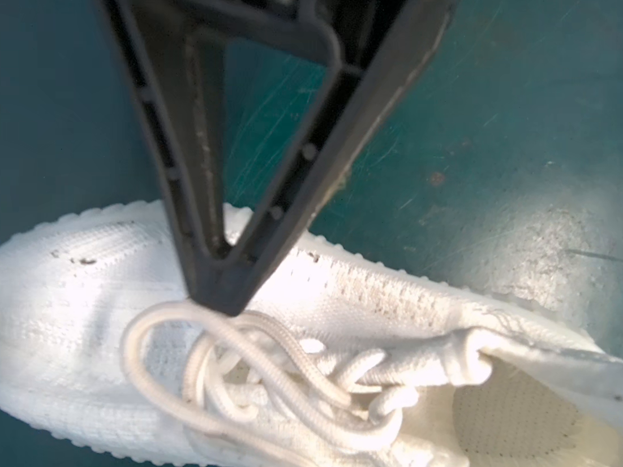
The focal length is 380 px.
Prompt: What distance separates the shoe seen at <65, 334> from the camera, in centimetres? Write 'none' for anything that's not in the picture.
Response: 12.5

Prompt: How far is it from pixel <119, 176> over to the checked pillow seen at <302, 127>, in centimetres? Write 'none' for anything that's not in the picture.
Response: none

